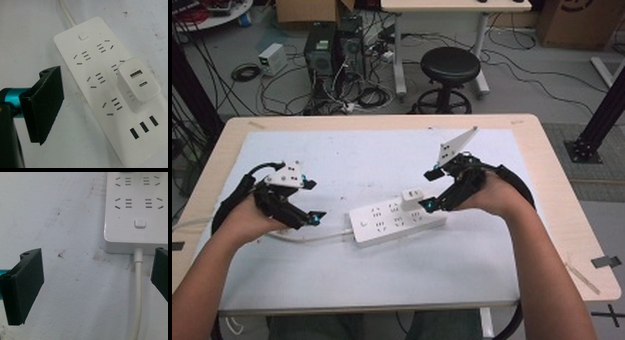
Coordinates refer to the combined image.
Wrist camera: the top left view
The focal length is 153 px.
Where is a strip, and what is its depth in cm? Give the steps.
Pixel: (89, 63)
Edges: (82, 22), (156, 152)
Span in the image = sqrt((156 - 82)^2 + (152 - 22)^2) = 150 px
Real span ≈ 21.3 cm
Distance = focal length * real span / span in the image = 153 * 21.3 / 150 = 21.7 cm
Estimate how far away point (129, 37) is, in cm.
27.0
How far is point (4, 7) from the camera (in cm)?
31.5
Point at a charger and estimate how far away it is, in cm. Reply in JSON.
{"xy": [138, 84], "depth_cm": 14.8}
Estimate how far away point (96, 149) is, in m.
0.20
